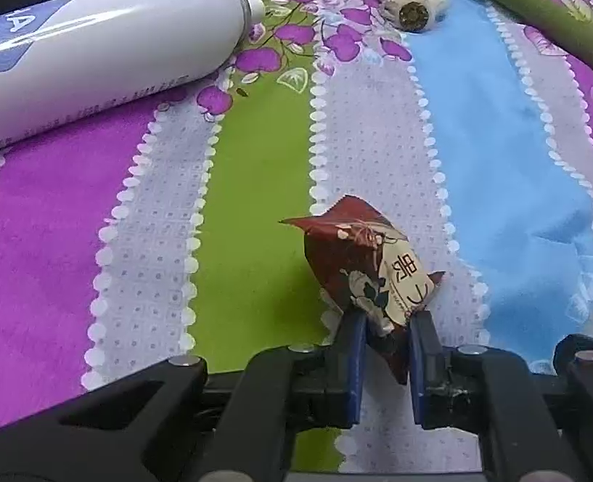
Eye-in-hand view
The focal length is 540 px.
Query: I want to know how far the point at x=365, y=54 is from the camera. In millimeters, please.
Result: roughly 296 millimetres
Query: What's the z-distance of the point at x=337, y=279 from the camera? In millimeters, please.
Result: roughly 163 millimetres
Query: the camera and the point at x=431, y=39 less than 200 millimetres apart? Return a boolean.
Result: false
